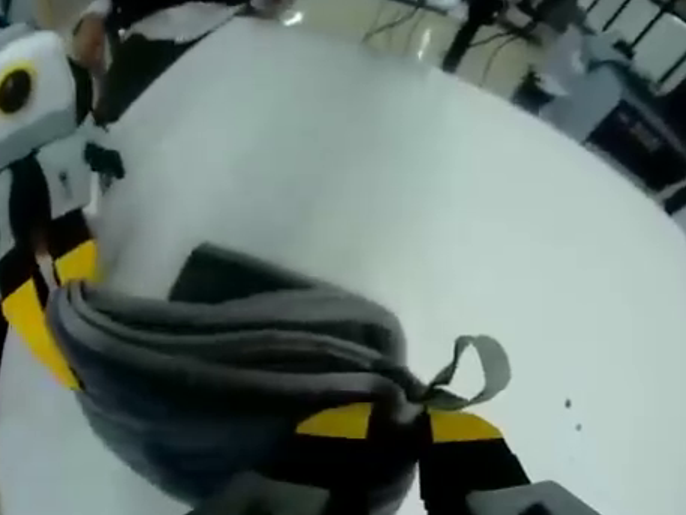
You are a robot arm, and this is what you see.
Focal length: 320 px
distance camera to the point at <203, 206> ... 11 inches
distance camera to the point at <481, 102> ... 17 inches
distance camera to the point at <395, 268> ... 11 inches
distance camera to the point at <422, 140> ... 14 inches
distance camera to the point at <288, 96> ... 14 inches
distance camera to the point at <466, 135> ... 15 inches
